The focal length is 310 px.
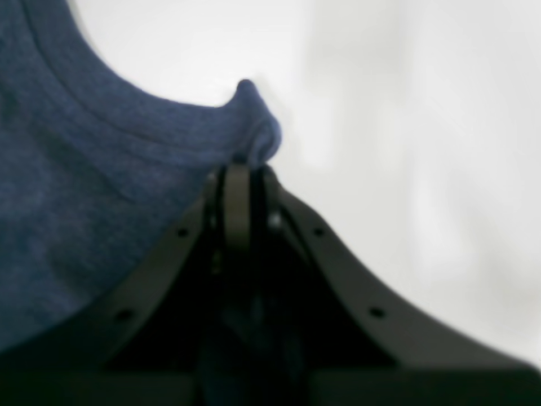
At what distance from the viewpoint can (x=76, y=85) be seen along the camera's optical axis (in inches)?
5.36

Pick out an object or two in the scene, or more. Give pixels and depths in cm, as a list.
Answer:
- t-shirt (1, 170): 12.6 cm

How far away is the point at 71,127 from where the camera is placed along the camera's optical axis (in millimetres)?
132

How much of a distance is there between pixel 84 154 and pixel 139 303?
0.099 m

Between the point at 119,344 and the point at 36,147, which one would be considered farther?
the point at 36,147

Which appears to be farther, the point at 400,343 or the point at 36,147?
the point at 36,147

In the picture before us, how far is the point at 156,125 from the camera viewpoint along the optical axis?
0.134 m

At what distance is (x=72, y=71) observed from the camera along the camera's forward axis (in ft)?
0.450

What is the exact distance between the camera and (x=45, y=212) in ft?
0.408

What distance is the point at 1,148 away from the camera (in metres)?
0.128

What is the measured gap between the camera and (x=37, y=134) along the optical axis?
0.130 metres

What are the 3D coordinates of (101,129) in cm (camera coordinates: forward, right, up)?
(13.2, -7.5, 3.3)

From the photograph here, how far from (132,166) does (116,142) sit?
0.014m

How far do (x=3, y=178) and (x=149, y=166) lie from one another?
64 millimetres

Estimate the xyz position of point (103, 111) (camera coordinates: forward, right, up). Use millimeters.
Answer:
(134, -75, 41)

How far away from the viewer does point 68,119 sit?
13.2cm

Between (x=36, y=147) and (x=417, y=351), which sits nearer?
(x=417, y=351)

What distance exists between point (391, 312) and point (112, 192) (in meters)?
0.116
